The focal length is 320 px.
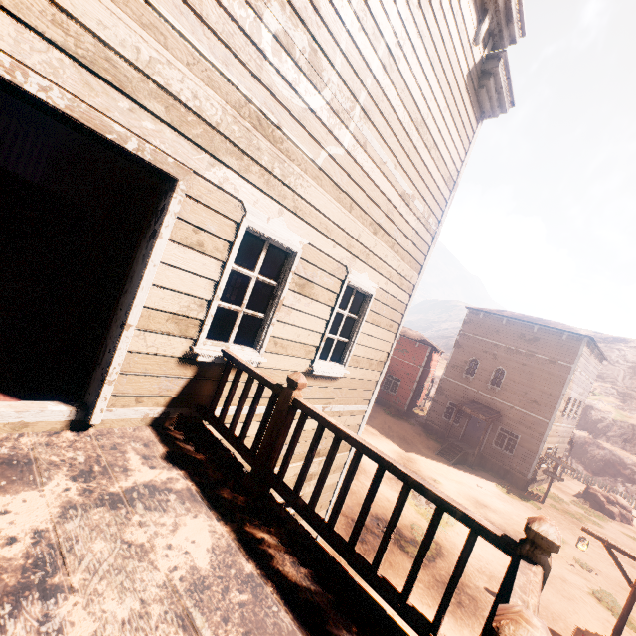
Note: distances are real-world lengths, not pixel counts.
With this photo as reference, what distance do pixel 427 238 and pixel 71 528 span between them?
6.53 meters

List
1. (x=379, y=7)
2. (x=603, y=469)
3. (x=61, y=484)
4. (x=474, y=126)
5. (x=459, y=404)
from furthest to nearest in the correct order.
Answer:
(x=603, y=469), (x=459, y=404), (x=474, y=126), (x=379, y=7), (x=61, y=484)

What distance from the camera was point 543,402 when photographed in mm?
21484

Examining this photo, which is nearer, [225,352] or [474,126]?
[225,352]

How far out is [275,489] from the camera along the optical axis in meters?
2.69

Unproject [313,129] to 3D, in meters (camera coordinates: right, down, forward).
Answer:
(-0.05, -2.14, 3.62)

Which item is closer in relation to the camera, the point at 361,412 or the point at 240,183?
the point at 240,183

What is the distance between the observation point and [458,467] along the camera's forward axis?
69.7 ft

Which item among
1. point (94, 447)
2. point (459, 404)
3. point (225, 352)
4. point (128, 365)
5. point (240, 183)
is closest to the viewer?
point (94, 447)

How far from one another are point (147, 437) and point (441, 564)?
12.1 m

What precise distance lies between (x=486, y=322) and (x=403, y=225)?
76.2 ft

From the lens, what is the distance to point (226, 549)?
2135 mm

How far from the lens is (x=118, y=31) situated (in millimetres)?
2189

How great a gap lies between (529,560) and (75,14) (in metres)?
4.10

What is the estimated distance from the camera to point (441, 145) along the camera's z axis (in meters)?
5.78

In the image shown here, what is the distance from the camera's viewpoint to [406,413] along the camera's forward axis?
29828 mm

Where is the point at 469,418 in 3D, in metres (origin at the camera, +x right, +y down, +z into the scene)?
(11.66, 7.76, 24.47)

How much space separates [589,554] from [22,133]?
2971 centimetres

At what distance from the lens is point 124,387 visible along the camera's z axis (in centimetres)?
295

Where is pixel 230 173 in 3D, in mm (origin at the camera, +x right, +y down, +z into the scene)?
(-851, -1399, 3076)

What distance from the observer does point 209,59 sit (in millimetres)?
2639

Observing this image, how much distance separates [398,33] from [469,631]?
43.4 feet
